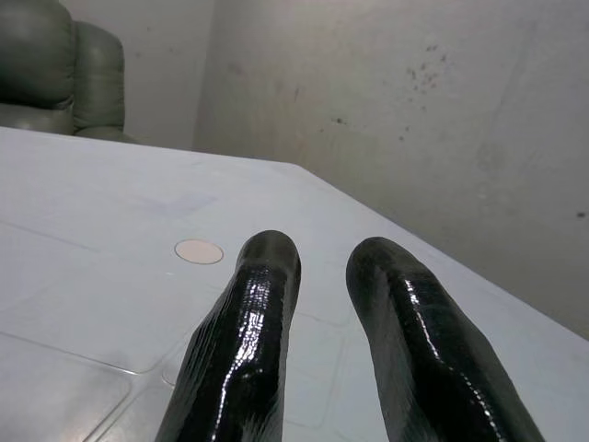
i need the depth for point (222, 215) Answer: 488 millimetres
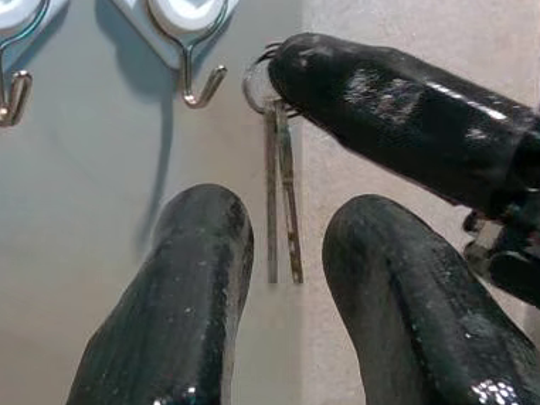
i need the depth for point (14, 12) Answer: 144 millimetres
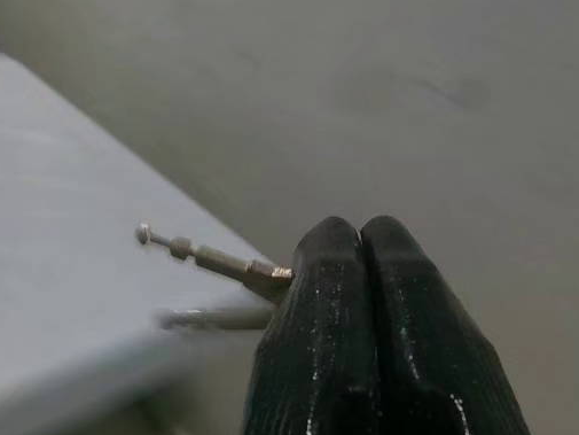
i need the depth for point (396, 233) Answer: 87 millimetres
